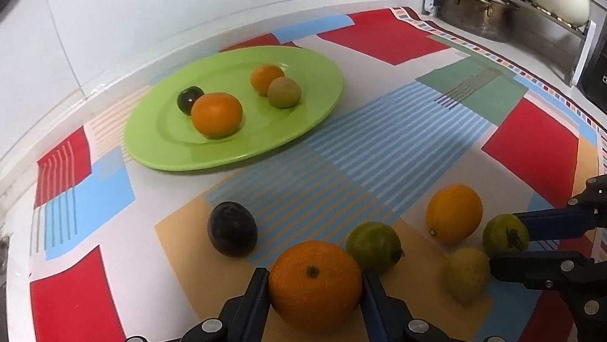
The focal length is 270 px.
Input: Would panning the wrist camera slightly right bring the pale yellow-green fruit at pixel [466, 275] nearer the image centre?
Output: yes
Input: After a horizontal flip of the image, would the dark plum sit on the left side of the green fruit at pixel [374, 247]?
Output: no
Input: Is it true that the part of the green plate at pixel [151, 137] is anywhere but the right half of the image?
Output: yes
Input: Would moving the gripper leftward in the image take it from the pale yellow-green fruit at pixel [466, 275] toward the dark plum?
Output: yes
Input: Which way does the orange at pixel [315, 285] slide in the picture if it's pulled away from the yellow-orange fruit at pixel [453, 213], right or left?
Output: left
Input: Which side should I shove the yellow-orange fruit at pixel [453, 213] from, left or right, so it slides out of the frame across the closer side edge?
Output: left
